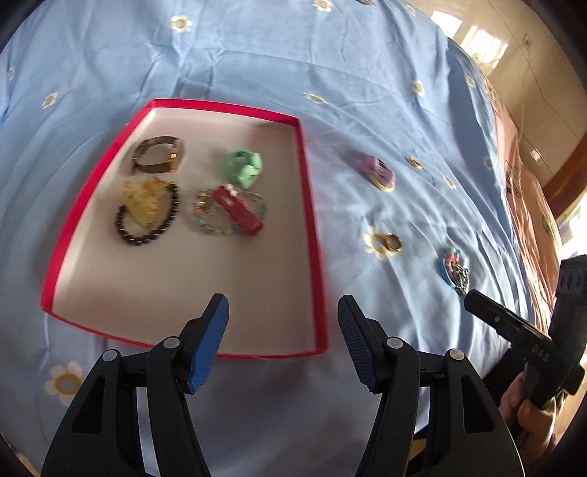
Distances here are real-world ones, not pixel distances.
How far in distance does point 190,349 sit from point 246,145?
9.58 inches

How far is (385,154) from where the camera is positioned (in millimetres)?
316

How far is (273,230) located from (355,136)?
0.769 feet

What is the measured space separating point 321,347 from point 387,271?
0.11 meters

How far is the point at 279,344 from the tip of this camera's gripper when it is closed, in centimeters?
4.5

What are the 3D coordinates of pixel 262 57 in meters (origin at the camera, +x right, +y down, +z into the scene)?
(-0.041, -0.375, 0.348)

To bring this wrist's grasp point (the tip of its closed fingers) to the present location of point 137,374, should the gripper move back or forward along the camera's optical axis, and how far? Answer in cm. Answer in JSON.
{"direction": "back", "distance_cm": 7.4}

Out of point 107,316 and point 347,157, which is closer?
point 107,316

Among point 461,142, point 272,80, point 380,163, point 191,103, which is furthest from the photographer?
point 461,142

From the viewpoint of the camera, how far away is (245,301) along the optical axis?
16.3 centimetres

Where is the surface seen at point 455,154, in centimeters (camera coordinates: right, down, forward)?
(49.7, -25.1, 47.4)

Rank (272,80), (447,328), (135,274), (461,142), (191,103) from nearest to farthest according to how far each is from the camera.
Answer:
1. (135,274)
2. (447,328)
3. (191,103)
4. (272,80)
5. (461,142)

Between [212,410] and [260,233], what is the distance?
0.15 m

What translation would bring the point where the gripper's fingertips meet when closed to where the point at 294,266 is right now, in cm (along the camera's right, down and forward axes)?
(1.0, -1.4, 5.7)

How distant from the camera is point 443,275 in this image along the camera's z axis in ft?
0.76

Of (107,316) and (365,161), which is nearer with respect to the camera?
(107,316)

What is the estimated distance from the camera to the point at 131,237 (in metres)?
0.16

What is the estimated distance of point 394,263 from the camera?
0.22m

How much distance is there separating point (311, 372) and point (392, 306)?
0.10m

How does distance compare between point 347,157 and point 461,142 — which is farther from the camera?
point 461,142

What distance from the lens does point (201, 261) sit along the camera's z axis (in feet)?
0.56

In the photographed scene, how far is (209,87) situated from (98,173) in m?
0.24

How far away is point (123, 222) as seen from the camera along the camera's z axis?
162 millimetres

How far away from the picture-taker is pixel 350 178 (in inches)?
10.82

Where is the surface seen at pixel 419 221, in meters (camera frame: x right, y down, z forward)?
(0.190, -0.028, 0.274)

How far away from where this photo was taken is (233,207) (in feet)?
0.63

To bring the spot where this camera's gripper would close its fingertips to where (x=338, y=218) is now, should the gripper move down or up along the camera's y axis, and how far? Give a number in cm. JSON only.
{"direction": "up", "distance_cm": 5.9}
